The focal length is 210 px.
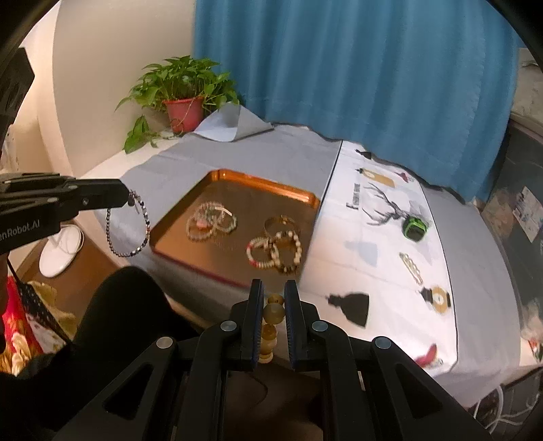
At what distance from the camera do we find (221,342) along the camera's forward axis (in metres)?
0.066

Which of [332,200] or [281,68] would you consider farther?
[281,68]

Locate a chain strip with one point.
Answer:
(410, 267)

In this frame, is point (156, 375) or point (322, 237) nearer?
point (156, 375)

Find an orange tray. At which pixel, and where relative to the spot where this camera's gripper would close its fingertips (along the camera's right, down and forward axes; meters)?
[257,185], offset (-0.033, -0.134, 0.321)

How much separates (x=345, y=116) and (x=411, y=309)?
644 millimetres

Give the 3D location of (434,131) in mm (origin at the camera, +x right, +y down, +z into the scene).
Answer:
(527, -319, 470)

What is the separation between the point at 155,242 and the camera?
31.4 cm

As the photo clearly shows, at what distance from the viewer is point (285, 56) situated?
1.749 ft

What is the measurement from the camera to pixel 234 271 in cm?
29.3

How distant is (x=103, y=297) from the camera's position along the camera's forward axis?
0.724 feet

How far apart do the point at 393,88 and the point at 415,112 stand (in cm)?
10.7

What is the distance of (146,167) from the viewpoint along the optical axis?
1.592 feet

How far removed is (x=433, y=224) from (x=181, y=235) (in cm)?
58.8

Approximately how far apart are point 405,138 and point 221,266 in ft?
2.227

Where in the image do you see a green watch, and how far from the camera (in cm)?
[413, 228], 36.4 cm

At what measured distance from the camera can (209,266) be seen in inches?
11.59

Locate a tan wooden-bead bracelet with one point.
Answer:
[273,313]

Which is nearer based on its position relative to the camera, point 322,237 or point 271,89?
point 322,237

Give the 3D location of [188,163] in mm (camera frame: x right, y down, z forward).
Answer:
(-223, -176, 507)

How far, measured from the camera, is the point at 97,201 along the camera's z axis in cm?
10.6
